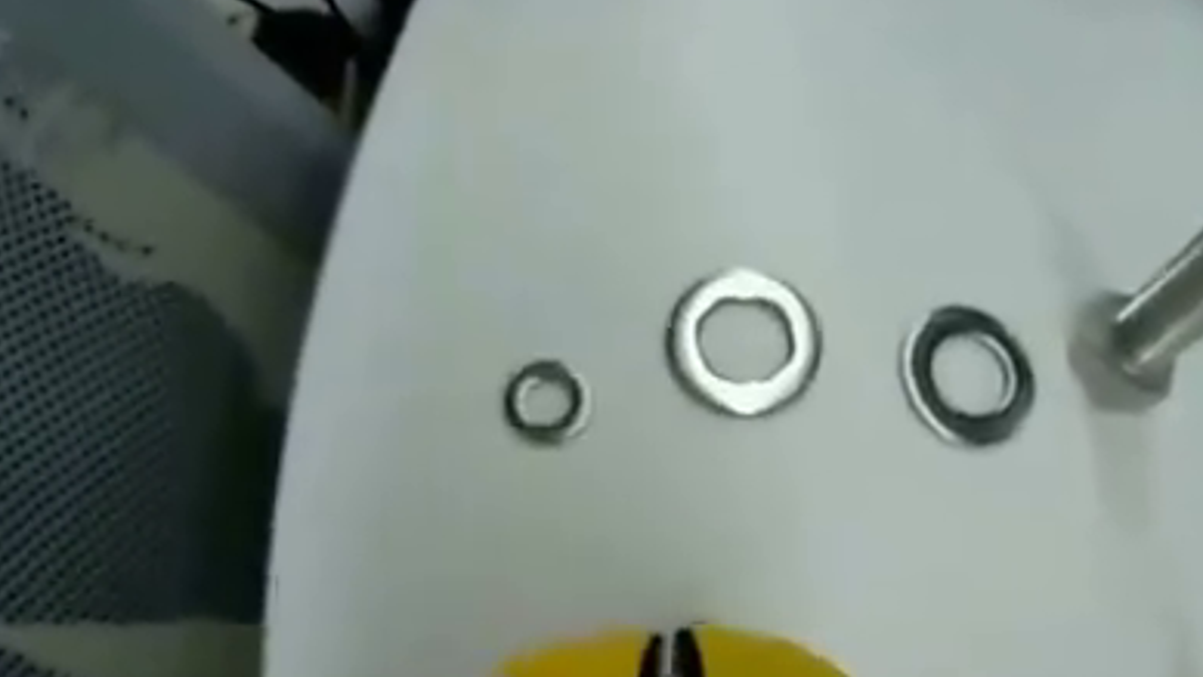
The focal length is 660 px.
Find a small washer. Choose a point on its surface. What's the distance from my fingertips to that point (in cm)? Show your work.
Where the fingertips would meet: pixel (664, 641), depth ~ 12.5 cm
Small washer: pixel (542, 397), depth ~ 14.7 cm
Ahead = object depth - fingertip depth = 14.7 - 12.5 = 2.2 cm
Right of the fingertips ~ -2.7 cm
Down from the fingertips ~ -4.9 cm
Distance = sqrt(ahead**2 + right**2 + down**2) = sqrt(2.2**2 + (-2.7)**2 + (-4.9)**2) = 6.0 cm
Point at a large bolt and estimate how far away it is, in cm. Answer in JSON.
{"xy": [1185, 295], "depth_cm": 10.9}
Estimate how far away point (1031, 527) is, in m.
0.128
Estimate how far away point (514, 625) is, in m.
0.124
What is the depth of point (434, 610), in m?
0.125
